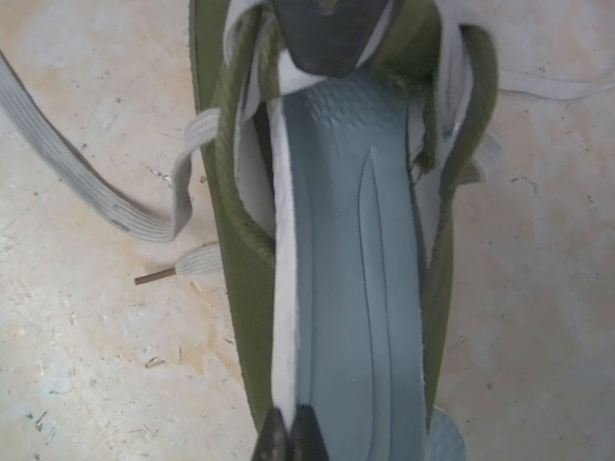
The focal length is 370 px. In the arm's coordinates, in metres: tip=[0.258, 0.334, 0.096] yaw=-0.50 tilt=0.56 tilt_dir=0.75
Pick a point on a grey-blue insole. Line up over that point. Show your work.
Grey-blue insole: pixel (351, 395)
Going straight down, the gripper lands at: (293, 410)
Error right in the picture ≈ 0.020 m
Error up in the picture ≈ -0.003 m
Picture right, in the arm's axes = (cos(yaw), sin(yaw)) = (cos(-0.50), sin(-0.50)) = (0.878, -0.479)
Picture up, in the arm's axes = (-sin(yaw), cos(yaw)) = (0.479, 0.878)
Move = error right * picture right + error up * picture up = 0.020 * (0.878, -0.479) + (-0.003) * (0.479, 0.878) = (0.016, -0.012) m
Target = tip + move = (0.258, 0.334) + (0.016, -0.012) = (0.274, 0.322) m
Distance to move = sqrt(0.016^2 + (-0.012)^2) = 0.02000 m
Lined up before the move (within 0.02 m)? 0.02000 >= 0.02, so no
